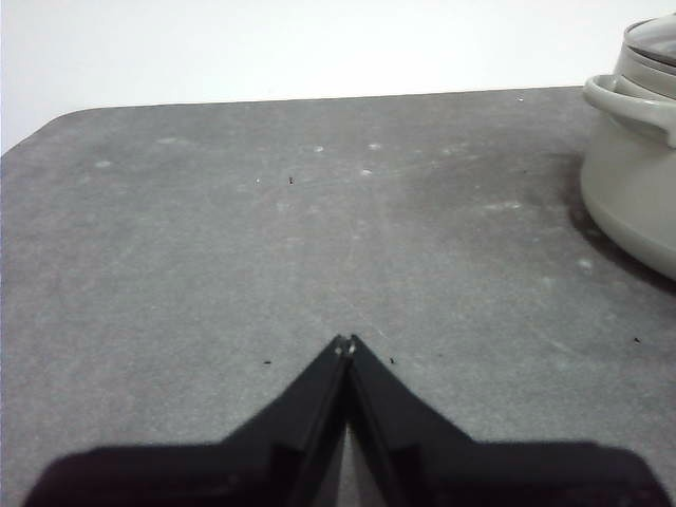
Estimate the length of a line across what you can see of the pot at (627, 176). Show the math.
True span ≈ 15.6 cm
Edge pixels: (628, 29), (628, 251)
Apparent span = 251 - 29 = 222 px
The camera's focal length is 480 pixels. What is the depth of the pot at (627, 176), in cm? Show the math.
Depth = focal length × true span / apparent span = 480 × 15.6 / 222 = 33.7 cm
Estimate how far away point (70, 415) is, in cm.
25.6
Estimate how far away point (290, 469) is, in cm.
6.4
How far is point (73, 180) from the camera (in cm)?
50.1
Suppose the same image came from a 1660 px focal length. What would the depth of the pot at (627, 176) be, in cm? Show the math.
Depth = focal length × true span / apparent span = 1660 × 15.6 / 222 = 116.6 cm
